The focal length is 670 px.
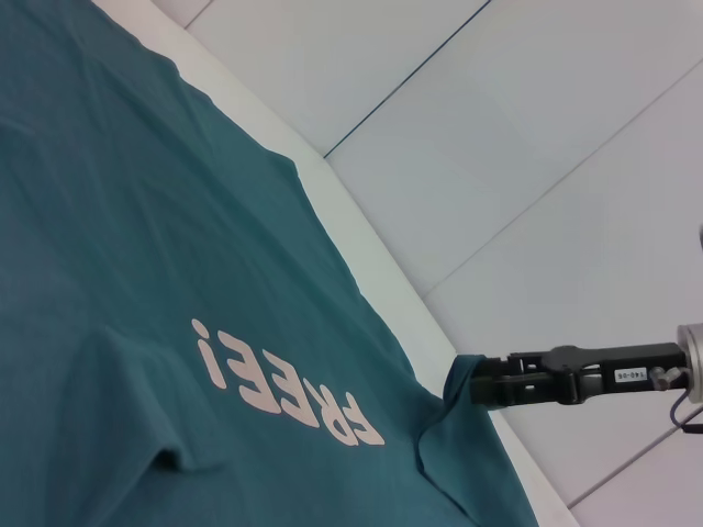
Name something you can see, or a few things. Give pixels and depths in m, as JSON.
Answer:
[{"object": "pale tiled floor", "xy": [549, 132], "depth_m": 1.040}]

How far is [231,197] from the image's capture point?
0.57m

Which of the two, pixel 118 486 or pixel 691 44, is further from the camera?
pixel 691 44

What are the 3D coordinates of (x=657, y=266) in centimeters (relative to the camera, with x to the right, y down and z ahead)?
(41.3, -0.3, 89.3)

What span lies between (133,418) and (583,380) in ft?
1.22

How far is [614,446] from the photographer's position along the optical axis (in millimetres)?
845

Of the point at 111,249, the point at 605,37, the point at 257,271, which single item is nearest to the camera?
the point at 111,249

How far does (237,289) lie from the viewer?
17.22 inches

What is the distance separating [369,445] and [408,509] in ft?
0.15

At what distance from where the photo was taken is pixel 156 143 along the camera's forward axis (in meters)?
0.52

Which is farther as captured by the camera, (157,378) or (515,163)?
(515,163)

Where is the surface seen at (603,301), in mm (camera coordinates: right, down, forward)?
(352, 44, 916)

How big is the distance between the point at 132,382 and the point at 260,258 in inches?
11.19

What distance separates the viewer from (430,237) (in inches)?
43.23

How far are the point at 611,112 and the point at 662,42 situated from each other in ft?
0.41

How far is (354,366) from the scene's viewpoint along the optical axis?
1.714 feet

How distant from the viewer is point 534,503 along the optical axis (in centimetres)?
71.2

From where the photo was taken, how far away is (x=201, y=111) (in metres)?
0.69
